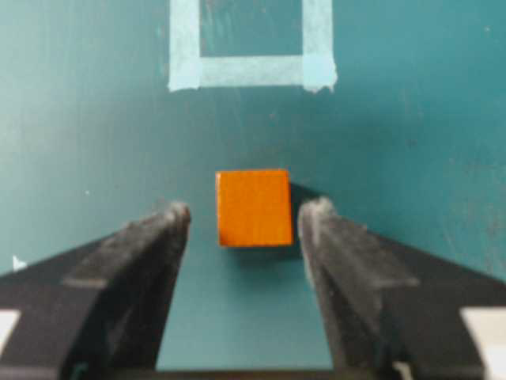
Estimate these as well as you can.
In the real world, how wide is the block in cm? approximately 2.4 cm
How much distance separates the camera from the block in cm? approximately 17.1 cm
